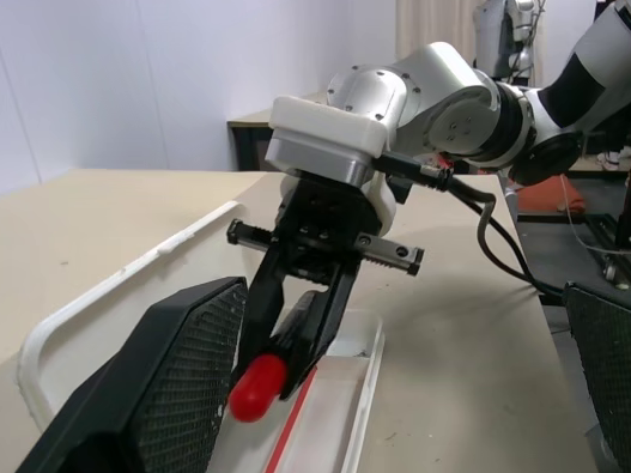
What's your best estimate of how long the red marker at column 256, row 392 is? 3.3 cm
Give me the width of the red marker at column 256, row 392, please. 1.7 cm
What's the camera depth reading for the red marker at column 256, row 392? 20.8 cm
